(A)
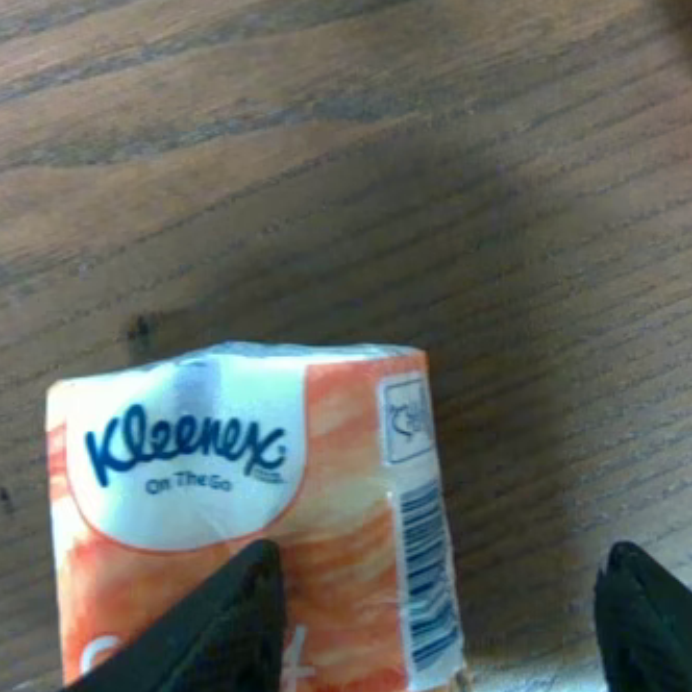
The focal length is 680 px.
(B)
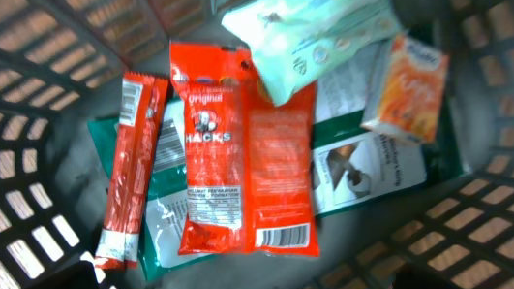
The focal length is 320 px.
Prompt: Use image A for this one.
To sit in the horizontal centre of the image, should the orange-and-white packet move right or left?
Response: Right.

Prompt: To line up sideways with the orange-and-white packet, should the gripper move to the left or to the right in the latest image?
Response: Left.

